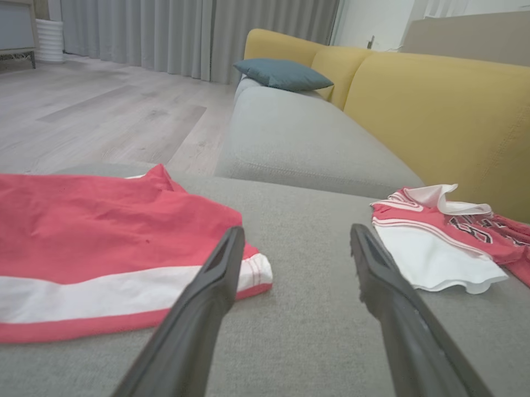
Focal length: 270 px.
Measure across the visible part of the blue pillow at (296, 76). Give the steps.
Actual span ≈ 65.0 cm
Edges: (234, 65), (333, 84)
Apparent span = √((333 - 234)² + (84 - 65)²) = 101 px
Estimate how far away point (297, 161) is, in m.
0.639
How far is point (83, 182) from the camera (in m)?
0.254
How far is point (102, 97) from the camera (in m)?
1.845
